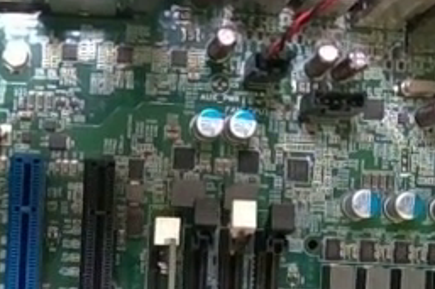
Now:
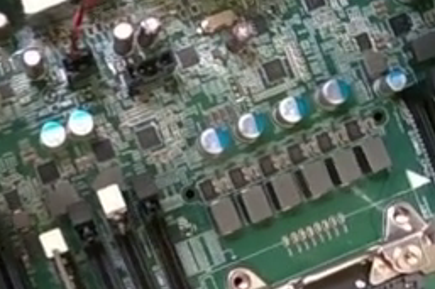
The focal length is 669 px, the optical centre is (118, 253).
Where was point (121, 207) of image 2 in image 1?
[249, 226]
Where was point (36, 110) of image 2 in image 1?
[199, 91]
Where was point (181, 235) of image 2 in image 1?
[286, 282]
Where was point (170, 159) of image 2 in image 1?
[309, 201]
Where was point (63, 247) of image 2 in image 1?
[177, 240]
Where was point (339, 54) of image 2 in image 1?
out of view
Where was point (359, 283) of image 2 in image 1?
out of view
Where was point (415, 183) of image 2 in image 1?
out of view
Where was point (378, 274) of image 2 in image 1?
out of view
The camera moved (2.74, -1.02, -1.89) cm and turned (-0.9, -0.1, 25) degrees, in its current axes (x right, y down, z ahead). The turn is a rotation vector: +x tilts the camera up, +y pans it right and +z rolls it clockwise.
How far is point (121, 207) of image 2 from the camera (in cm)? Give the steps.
In image 1: (249, 226)
Lens distortion: small
Without the rotation = (249, 226) rotated by (0.9, 0.1, -25) degrees = (224, 163)
Parallax in x = 224 - 121 = 103 px
Pixels from centre = 224 - 118 = 106 px
Depth = (focal length × move right - pixels from centre × move ahead) / parallax = (669 × 2.74 - 106 × (-1.89)) / 103 = (1833.06 - (-200.34)) / 103 = 2033.4 / 103 = 19.7 cm
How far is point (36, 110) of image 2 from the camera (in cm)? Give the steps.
In image 1: (199, 91)
Lens distortion: small
Without the rotation = (199, 91) rotated by (0.9, 0.1, -25) degrees = (122, 61)
Parallax in x = 122 - 36 = 86 px
Pixels from centre = 122 - 118 = 4 px
Depth = (focal length × move right - pixels from centre × move ahead) / parallax = (669 × 2.74 - 4 × (-1.89)) / 86 = (1833.06 - (-7.56)) / 86 = 1840.62 / 86 = 21.4 cm
